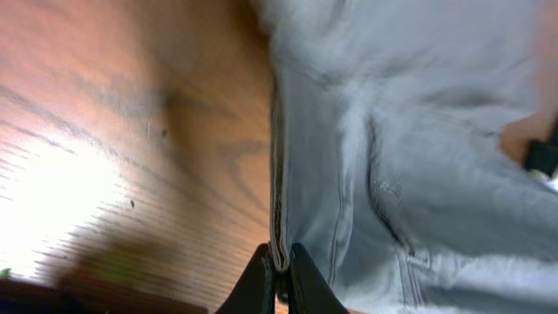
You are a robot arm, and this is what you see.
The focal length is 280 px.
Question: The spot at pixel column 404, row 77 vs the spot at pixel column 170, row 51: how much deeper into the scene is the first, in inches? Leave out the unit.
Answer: 2.9

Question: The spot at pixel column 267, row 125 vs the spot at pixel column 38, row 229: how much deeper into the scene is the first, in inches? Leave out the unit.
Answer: 2.9

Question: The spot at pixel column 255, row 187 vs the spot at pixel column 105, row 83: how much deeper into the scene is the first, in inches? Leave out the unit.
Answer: 2.9

